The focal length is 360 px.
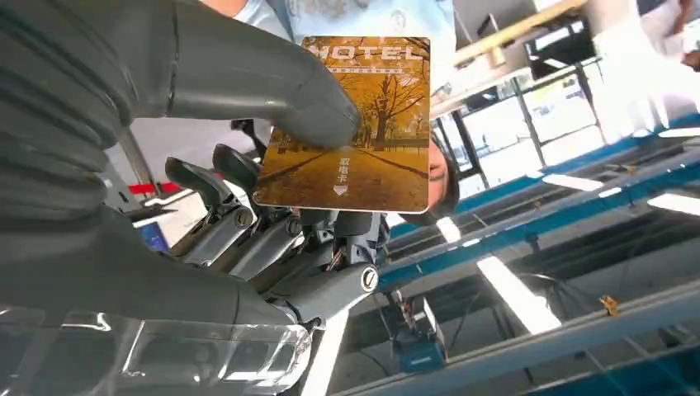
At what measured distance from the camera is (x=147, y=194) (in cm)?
169.1

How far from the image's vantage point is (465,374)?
1.963 meters
